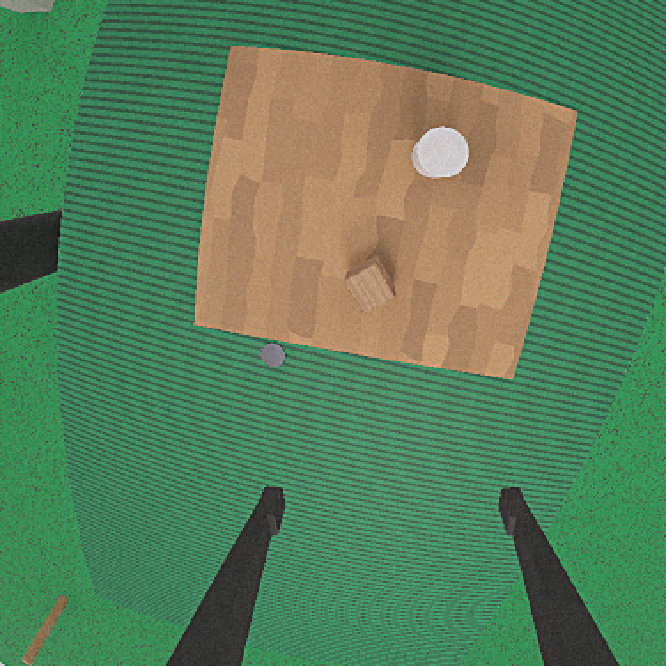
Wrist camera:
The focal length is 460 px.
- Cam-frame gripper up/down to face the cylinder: up
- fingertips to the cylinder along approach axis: 19.1 centimeters
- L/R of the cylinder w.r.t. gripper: right
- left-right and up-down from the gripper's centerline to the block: left 1.9 centimeters, then up 3.4 centimeters
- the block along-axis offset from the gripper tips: 21.8 centimeters
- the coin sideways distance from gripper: left 11.4 centimeters
